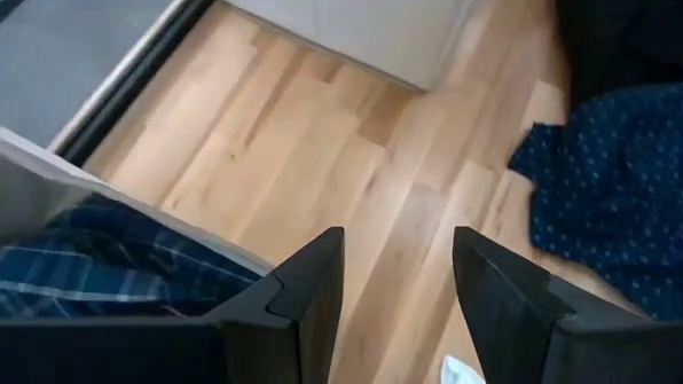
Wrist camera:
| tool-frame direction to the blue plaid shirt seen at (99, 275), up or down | Down. |
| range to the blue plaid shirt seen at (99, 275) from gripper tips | 28.0cm. |
